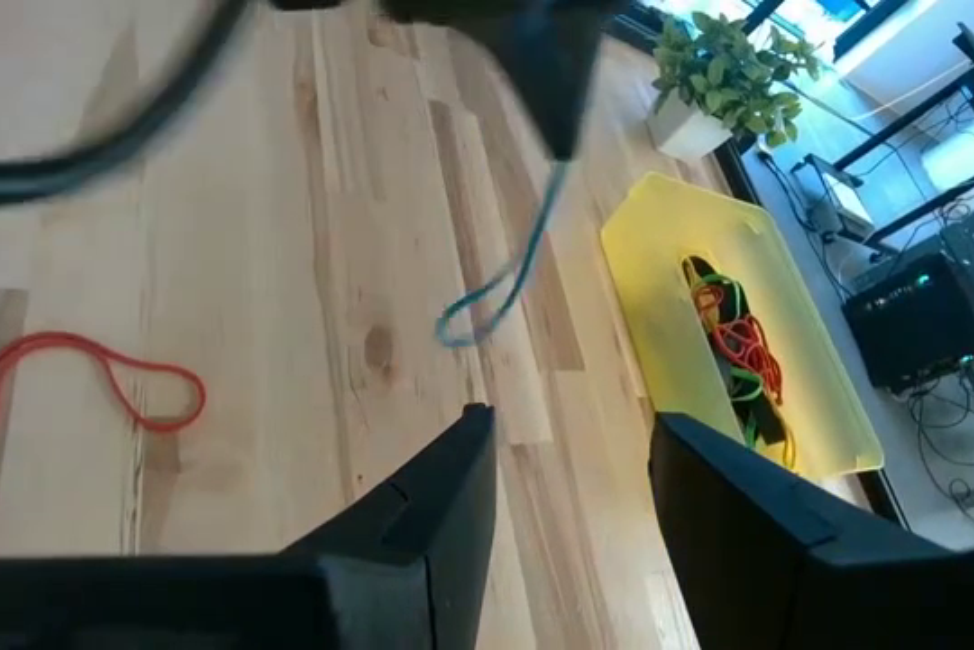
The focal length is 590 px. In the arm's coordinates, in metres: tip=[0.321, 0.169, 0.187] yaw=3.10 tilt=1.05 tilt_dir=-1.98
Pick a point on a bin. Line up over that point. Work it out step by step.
Bin: at (661, 244)
Going straight down, the gripper lands at: (309, 585)
Offset right in the image ≈ 0.202 m
Offset up in the image ≈ 0.253 m
Image right, in the arm's axes = (cos(yaw), sin(yaw)) = (cos(3.10), sin(3.10)) = (-0.999, 0.042)
Image up, in the arm's axes = (-sin(yaw), cos(yaw)) = (-0.042, -0.999)
Move = offset right * image right + offset up * image up = 0.202 * (-0.999, 0.042) + 0.253 * (-0.042, -0.999) = (-0.212, -0.244) m
Goal = tip + move = (0.321, 0.169) + (-0.212, -0.244) = (0.109, -0.075) m
Length of the move = sqrt((-0.212)^2 + (-0.244)^2) = 0.323 m
Lined up to begin with (within 0.02 m)? 0.323 >= 0.02, so no
